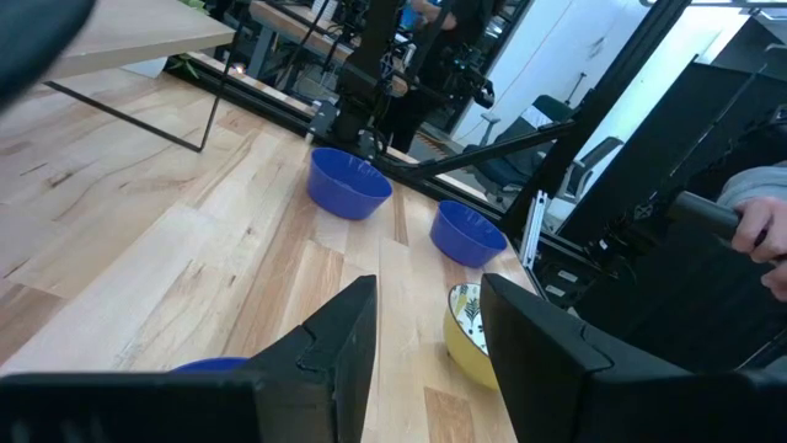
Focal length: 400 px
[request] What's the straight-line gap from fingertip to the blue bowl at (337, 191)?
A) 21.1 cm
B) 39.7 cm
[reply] B
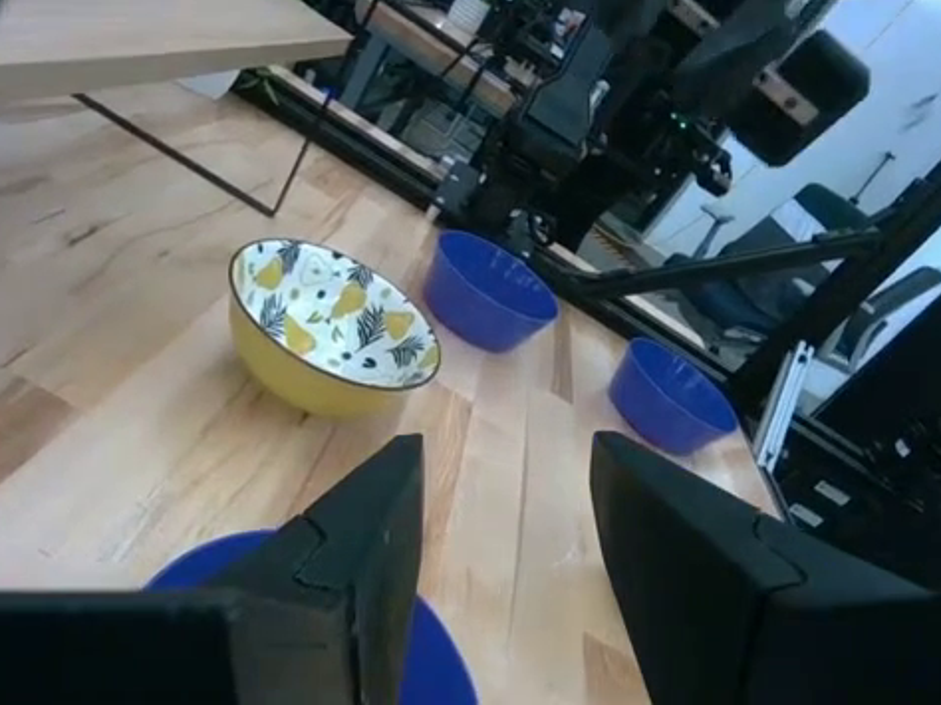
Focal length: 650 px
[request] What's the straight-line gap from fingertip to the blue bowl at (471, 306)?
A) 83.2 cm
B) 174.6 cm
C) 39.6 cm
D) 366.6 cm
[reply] C
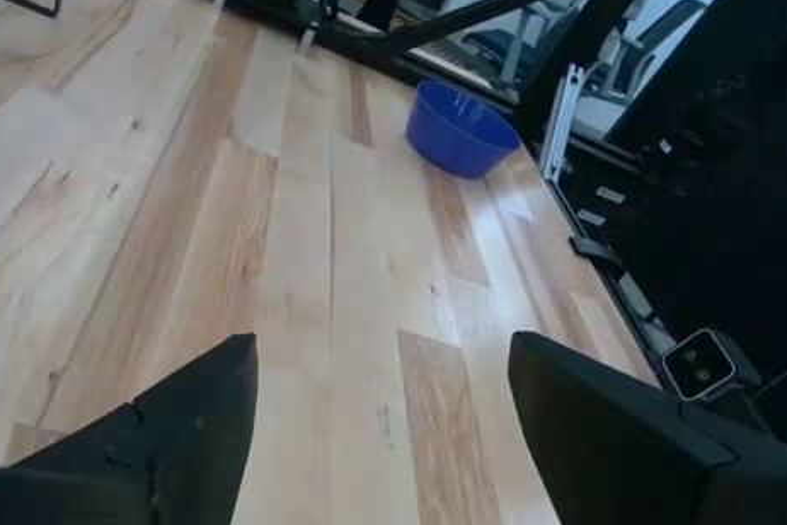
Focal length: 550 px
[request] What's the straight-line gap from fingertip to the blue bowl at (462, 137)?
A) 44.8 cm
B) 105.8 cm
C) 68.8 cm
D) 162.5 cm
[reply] A
